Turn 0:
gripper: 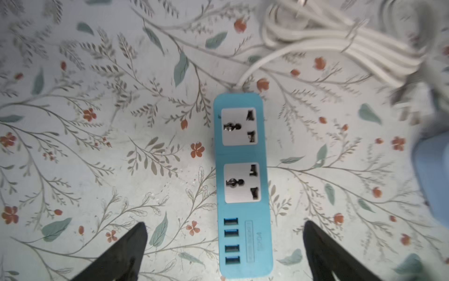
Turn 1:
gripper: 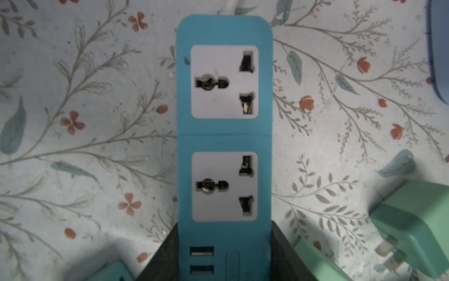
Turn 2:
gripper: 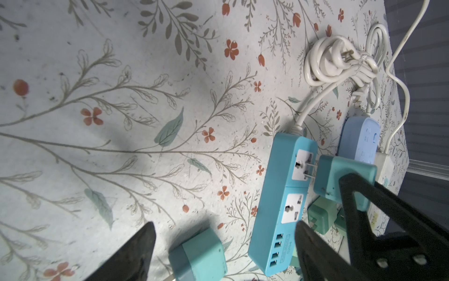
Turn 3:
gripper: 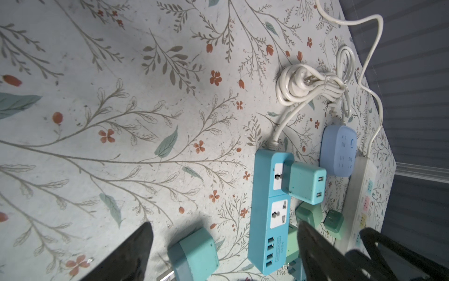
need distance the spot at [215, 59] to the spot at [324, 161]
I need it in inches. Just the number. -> 11.1
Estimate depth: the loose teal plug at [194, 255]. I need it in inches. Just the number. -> 6.4
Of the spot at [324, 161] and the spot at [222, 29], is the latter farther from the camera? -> no
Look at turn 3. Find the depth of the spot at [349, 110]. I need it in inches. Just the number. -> 12.6
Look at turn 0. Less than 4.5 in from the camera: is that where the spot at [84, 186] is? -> no
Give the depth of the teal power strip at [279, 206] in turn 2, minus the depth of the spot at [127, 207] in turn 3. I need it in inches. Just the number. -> 1.3
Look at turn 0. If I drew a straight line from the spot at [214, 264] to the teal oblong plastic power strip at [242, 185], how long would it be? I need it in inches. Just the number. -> 3.6
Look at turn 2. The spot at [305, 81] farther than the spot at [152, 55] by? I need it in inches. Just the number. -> 3.9
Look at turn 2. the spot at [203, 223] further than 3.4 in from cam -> yes
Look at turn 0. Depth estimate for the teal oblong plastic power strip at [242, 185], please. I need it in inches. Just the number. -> 5.8
